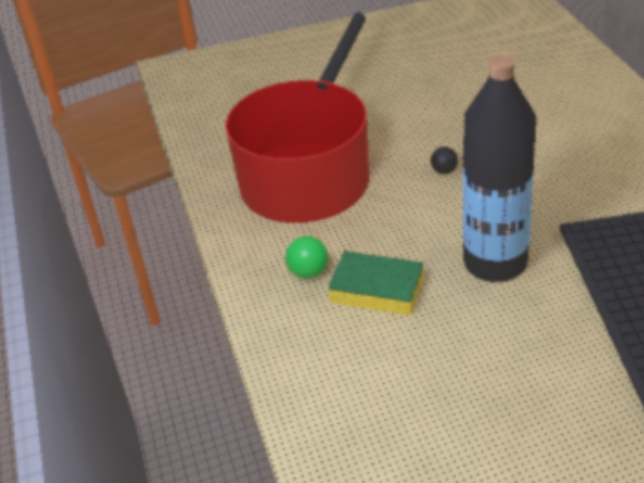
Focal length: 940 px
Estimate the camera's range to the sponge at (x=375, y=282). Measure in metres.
1.21m.
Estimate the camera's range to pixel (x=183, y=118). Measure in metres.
1.58m.
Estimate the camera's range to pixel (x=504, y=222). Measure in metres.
1.16m.
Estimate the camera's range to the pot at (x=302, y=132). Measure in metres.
1.48m.
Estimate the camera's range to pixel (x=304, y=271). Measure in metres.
1.24m.
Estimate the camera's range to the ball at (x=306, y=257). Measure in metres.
1.23m.
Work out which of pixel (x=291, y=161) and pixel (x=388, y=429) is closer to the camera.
Pixel (x=388, y=429).
